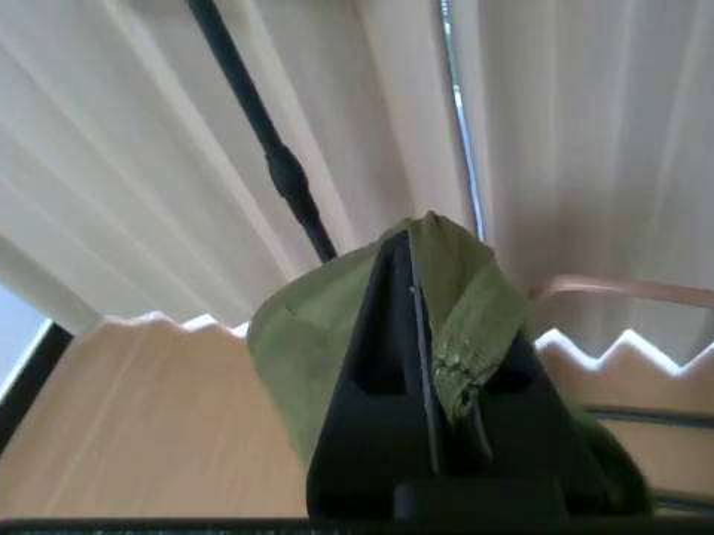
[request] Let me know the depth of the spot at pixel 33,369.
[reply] About 156.8 centimetres.
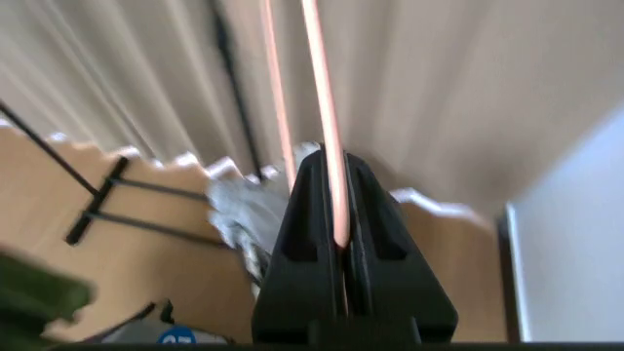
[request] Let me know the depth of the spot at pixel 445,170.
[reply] About 111.1 centimetres.
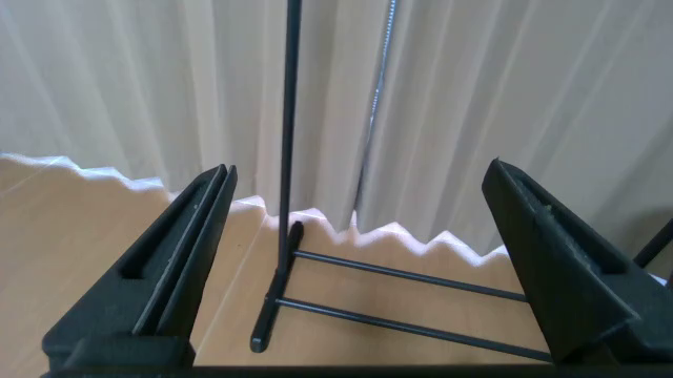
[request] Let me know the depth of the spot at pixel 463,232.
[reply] About 103.1 centimetres.
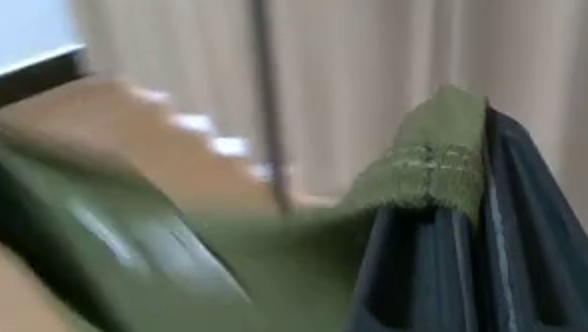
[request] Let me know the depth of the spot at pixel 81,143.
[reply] About 173.9 centimetres.
